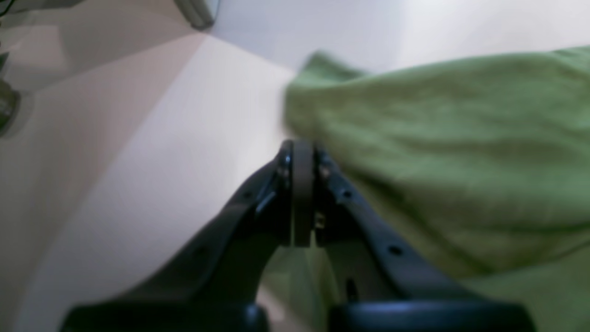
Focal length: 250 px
**Question:** Can you measure the spot at (142,99) to the spot at (227,256), in inches? Round it. Don't use digits.
**Answer:** ten inches

**Question:** Camera-to-spot at (166,191) range, in inches? Round it. Don't use digits.
**Answer:** eight inches

**Question:** am i right that the spot at (153,60) is further from camera than the spot at (271,142)
**Answer:** yes

